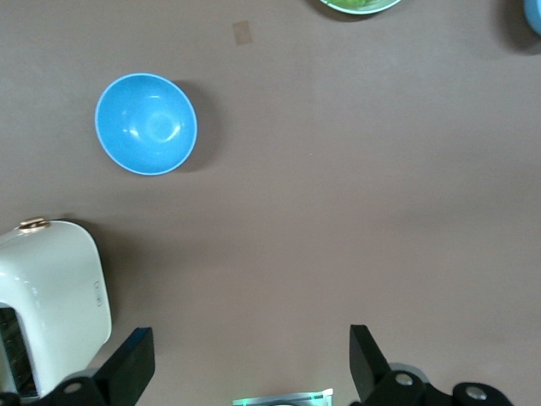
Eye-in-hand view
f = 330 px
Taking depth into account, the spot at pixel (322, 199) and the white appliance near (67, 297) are 15.6 inches apart.
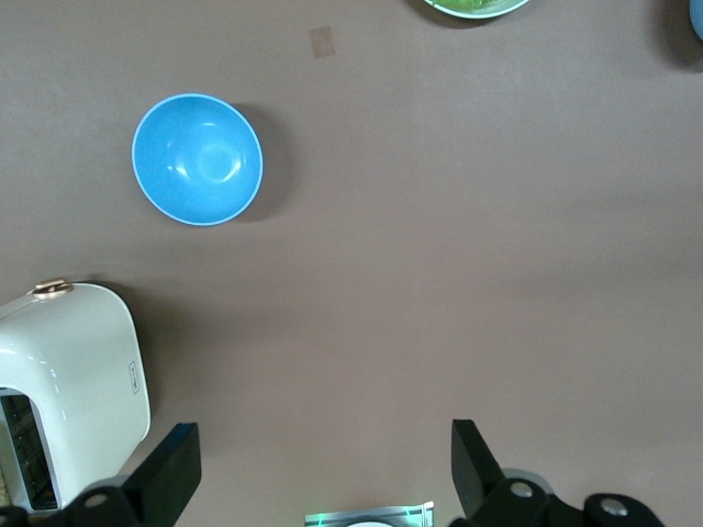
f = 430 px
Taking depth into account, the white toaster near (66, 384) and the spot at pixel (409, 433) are 16.8 inches apart.
